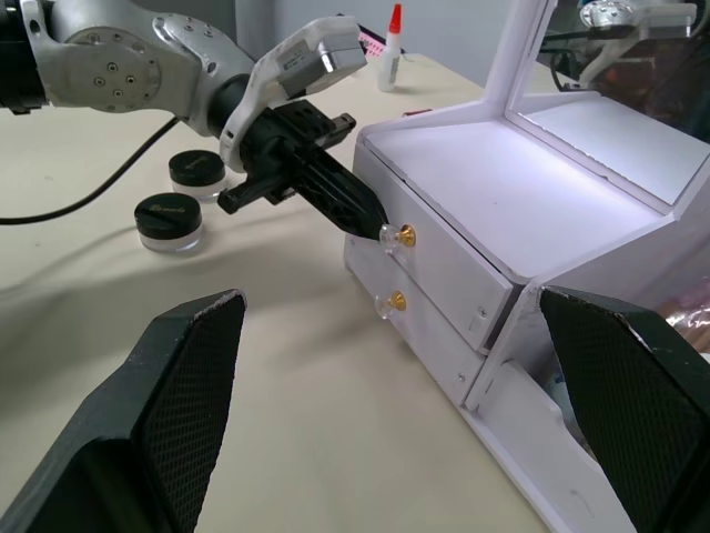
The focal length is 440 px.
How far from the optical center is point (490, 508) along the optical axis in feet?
0.798

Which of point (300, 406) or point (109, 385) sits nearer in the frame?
point (109, 385)

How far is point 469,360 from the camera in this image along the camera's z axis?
0.255 m

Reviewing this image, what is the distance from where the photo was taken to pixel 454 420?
0.282 metres

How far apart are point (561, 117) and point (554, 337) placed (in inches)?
12.52

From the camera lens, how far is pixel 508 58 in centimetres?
32.1

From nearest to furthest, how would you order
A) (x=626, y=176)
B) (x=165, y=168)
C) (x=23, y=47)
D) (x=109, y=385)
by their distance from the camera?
(x=109, y=385)
(x=23, y=47)
(x=626, y=176)
(x=165, y=168)

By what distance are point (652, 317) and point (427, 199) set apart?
183 mm

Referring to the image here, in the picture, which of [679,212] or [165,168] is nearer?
[679,212]

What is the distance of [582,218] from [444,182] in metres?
0.082

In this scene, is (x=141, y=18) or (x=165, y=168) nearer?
(x=141, y=18)

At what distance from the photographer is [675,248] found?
0.852ft

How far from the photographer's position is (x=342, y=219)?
282 mm

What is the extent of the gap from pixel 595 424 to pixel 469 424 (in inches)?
8.09

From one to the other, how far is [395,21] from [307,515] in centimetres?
65.3

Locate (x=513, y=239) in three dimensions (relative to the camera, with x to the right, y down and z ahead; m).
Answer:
(0.082, -0.011, 0.228)

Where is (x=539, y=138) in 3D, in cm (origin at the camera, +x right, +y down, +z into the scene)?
(13.8, -9.1, 32.7)

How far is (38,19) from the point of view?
0.229 m

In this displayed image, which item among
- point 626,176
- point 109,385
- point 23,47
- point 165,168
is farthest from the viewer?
point 165,168

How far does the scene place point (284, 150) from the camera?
0.269m

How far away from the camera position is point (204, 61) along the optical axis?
0.882 ft

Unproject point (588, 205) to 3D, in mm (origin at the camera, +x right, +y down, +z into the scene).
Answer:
(141, -33, 263)

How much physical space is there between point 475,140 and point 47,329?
0.324 metres
